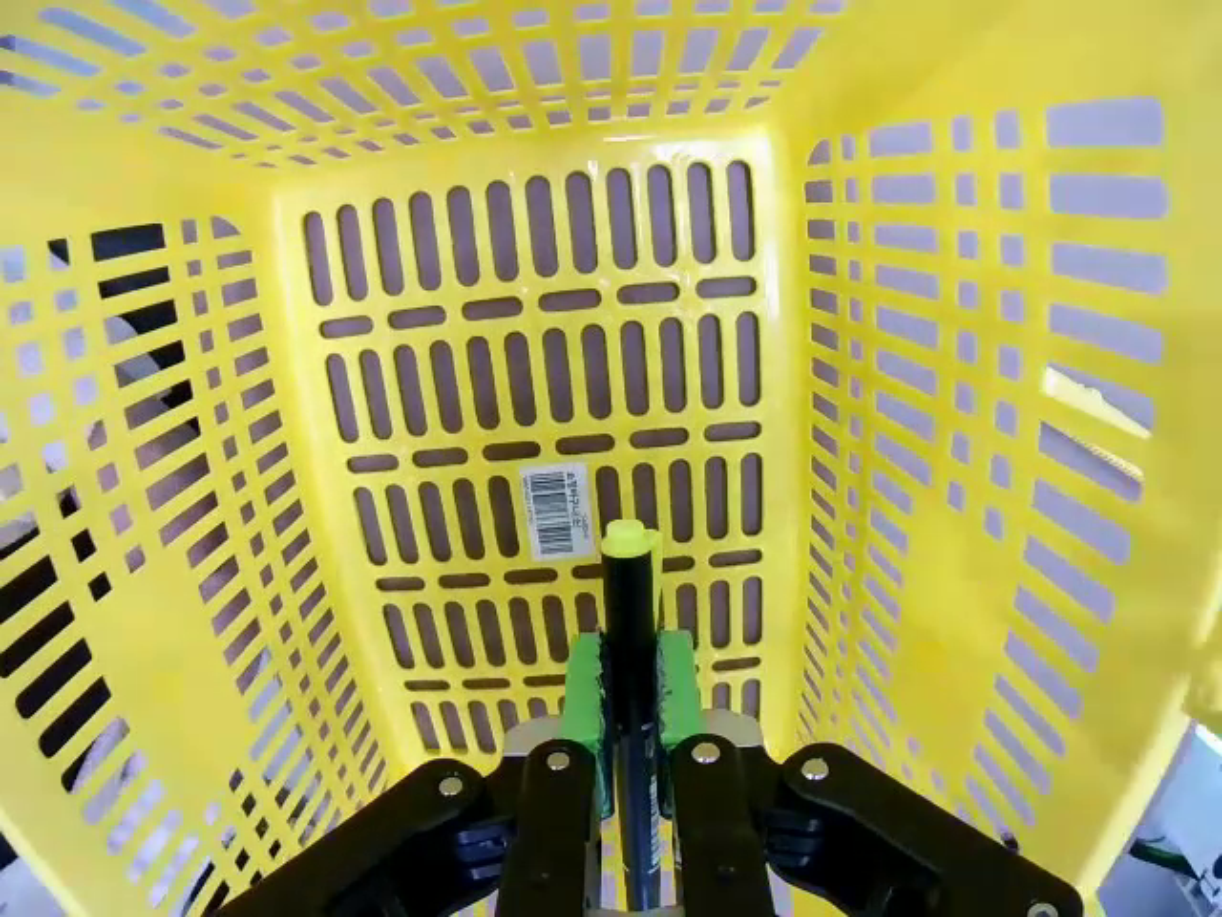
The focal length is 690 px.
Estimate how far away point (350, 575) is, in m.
0.273
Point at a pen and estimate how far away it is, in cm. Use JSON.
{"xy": [629, 595], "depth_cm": 14.1}
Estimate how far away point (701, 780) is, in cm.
10.0
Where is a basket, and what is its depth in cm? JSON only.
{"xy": [955, 383], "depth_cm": 14.7}
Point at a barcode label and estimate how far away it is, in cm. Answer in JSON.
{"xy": [558, 509], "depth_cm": 26.3}
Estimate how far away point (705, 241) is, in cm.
23.1
